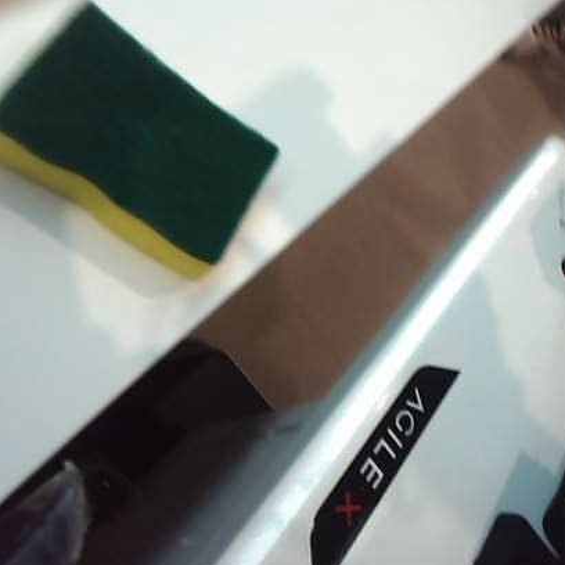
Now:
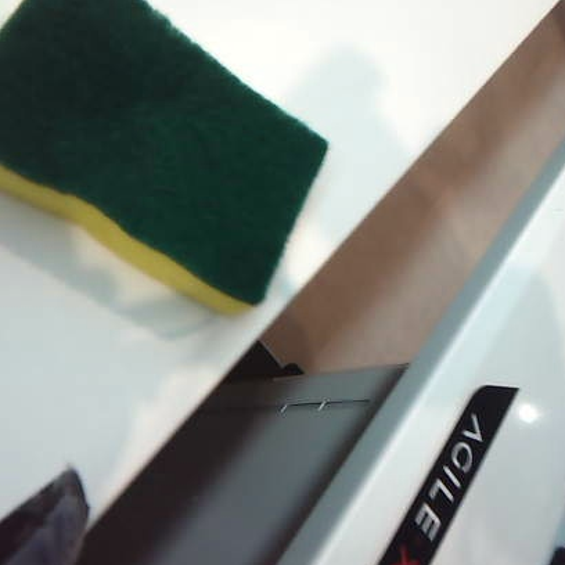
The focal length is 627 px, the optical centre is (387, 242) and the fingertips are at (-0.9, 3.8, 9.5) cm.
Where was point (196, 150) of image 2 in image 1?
[172, 148]
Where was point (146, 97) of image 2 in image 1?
[137, 110]
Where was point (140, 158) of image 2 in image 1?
[130, 152]
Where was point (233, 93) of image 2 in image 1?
[203, 109]
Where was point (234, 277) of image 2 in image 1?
[197, 242]
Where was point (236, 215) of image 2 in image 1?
[201, 196]
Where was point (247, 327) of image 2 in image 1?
[210, 291]
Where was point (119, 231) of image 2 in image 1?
[109, 202]
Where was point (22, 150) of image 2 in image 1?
[42, 138]
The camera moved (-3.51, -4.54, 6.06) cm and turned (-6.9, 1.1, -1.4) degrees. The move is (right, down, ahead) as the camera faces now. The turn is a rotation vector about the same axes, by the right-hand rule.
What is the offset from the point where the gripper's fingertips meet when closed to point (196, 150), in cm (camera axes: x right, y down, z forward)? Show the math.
Same point in image 1: (172, 148)
Lens distortion: small
Without the rotation = (172, 148) rotated by (6.9, -1.1, 1.4) degrees = (156, 62)
Parallax in y = 62 - 150 = -88 px
Pixels from centre = 62 - 242 = -180 px
Depth = (focal length * move down - pixels from centre * move ahead) / parallax = (627 * (-4.54) - (-180) * 6.06) / (-88) = (-2846.58 - (-1090.8)) / (-88) = -1755.78 / (-88) = 20.0 cm
Right of the camera = (x - centre x) * depth / focal length = (196 - 387) * 20.0 / 627 = -6.1 cm
Down from the camera = (y - centre y) * depth / focal length = (150 - 242) * 20.0 / 627 = -2.9 cm
Offset = (right, down, depth) - fingertips = (-6.1, -2.9, 20.0) - (-0.9, 3.8, 9.5) = (-5.2, -6.7, 10.5) cm
Would the fingertips close on that exact spot? no
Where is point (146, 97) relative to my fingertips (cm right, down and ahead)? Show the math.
Same point in image 1: (137, 110)
Lens distortion: small
Without the rotation = (137, 110) rotated by (6.9, -1.1, 1.4) degrees = (118, 21)
Parallax in y = 21 - 97 = -76 px
Pixels from centre = 21 - 242 = -221 px
Depth = (focal length * move down - pixels from centre * move ahead) / parallax = (627 * (-4.54) - (-221) * 6.06) / (-76) = (-2846.58 - (-1339.26)) / (-76) = -1507.32 / (-76) = 19.8 cm
Right of the camera = (x - centre x) * depth / focal length = (146 - 387) * 19.8 / 627 = -7.6 cm
Down from the camera = (y - centre y) * depth / focal length = (97 - 242) * 19.8 / 627 = -4.6 cm
Offset = (right, down, depth) - fingertips = (-7.6, -4.6, 19.8) - (-0.9, 3.8, 9.5) = (-6.7, -8.4, 10.3) cm
Would the fingertips close on that exact spot? no
